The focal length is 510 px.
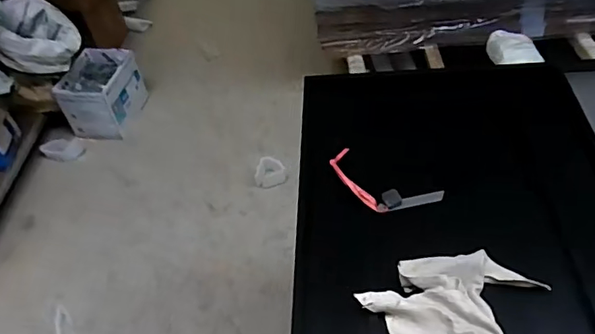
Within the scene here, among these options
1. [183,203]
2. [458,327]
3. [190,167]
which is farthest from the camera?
[190,167]

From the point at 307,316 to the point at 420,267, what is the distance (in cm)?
15.3

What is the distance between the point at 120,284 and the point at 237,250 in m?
0.39

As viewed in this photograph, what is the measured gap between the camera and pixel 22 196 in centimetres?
203.4

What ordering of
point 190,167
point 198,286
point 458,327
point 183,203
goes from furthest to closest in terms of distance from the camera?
point 190,167 > point 183,203 > point 198,286 > point 458,327

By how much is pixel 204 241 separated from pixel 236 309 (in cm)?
31.0

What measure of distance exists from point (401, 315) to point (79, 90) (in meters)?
1.99

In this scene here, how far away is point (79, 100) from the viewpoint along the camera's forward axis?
2.23 metres

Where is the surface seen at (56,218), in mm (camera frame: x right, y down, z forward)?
(-901, 198, 2027)

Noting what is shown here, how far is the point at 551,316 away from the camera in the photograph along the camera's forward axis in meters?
0.57

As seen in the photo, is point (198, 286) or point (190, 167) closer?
point (198, 286)

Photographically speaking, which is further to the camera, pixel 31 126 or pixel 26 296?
pixel 31 126

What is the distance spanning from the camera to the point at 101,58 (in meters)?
2.35

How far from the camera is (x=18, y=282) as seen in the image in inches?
68.91

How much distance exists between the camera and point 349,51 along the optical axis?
2.10 metres

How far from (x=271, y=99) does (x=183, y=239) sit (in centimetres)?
90.8

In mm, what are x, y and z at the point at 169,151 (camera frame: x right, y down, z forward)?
(-550, -64, 2294)

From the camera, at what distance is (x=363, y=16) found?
200.2 cm

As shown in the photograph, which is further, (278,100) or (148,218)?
(278,100)

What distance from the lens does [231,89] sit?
259.9cm

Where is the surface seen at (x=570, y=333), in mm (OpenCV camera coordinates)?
(320, 196, 557)

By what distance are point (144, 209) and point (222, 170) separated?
1.601 feet

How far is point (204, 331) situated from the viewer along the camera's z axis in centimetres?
156.0
